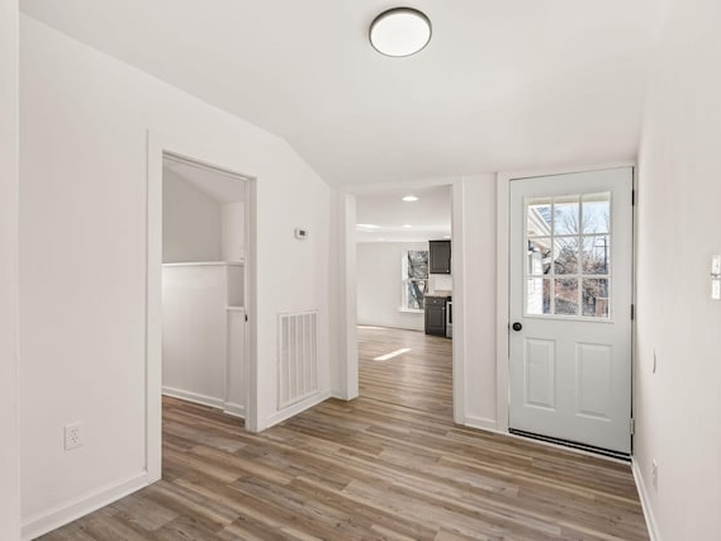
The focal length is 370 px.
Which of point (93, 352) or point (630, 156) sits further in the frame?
point (630, 156)

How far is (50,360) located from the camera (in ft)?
6.08

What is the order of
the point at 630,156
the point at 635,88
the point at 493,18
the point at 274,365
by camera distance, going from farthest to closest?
1. the point at 274,365
2. the point at 630,156
3. the point at 635,88
4. the point at 493,18

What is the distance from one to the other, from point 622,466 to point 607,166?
2052mm

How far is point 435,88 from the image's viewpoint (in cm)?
230

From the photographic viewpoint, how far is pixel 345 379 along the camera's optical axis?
373 centimetres

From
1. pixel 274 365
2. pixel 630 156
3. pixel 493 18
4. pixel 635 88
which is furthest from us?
pixel 274 365

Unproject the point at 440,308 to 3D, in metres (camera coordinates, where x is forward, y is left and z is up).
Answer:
(7.65, -1.65, -0.78)

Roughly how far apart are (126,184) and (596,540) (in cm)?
305

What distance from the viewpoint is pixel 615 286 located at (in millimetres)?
2562

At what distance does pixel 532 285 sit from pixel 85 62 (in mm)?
3154

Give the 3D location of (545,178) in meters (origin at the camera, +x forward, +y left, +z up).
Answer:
(2.80, -1.41, 0.71)

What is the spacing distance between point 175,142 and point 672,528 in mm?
3128

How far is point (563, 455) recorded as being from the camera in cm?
259

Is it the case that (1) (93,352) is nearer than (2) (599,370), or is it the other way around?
(1) (93,352)

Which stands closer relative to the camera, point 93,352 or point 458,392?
point 93,352

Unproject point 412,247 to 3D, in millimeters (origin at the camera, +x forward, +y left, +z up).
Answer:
(8880, -1252, 546)

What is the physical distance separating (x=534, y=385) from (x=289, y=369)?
202 cm

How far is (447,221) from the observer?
6.13 metres

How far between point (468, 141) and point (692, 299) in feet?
6.35

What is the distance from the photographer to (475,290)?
3.09 meters

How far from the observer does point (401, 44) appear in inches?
74.5

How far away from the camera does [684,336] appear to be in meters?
1.23
